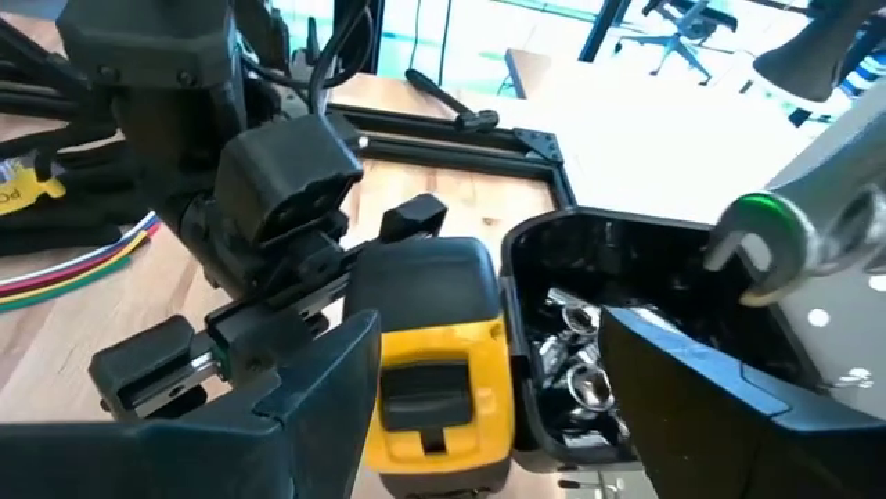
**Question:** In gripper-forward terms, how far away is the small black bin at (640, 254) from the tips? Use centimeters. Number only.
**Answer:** 9.5

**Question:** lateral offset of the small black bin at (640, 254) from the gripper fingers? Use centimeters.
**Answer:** 7.5 right

